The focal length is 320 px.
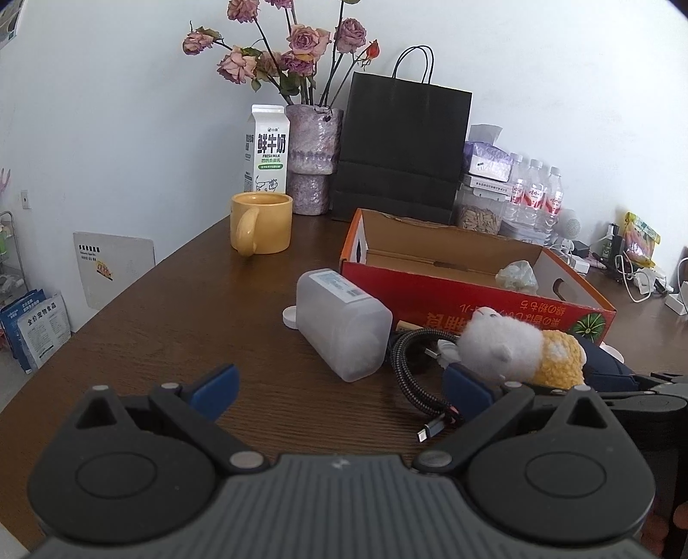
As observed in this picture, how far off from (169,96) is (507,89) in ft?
2.911

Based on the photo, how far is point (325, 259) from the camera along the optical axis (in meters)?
0.478

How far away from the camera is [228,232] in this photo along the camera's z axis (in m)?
0.538

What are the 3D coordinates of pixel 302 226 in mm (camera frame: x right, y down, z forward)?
(-77, -119, 621)

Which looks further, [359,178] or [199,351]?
[359,178]

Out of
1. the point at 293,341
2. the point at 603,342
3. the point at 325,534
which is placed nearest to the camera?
the point at 325,534

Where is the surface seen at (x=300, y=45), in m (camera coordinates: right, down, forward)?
(-0.073, -0.428, 0.448)

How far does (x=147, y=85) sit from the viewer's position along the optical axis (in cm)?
66.0

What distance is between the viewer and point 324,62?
0.619m

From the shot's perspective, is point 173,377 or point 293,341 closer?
point 173,377

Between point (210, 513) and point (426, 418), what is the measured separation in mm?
215

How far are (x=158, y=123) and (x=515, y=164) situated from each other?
0.958 m

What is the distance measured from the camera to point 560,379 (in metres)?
0.190

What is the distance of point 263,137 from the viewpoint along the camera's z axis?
22.17 inches

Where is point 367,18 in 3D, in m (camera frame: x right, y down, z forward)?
(0.062, -0.641, 0.566)

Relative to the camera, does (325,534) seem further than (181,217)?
No

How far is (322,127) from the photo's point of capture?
60.0 cm

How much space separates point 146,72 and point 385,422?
3.348ft

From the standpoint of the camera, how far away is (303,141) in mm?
609

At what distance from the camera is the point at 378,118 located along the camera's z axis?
23.38 inches

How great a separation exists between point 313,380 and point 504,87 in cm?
79.3

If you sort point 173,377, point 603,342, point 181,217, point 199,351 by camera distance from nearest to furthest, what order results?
point 173,377 → point 199,351 → point 603,342 → point 181,217

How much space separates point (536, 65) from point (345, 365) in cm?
86.2
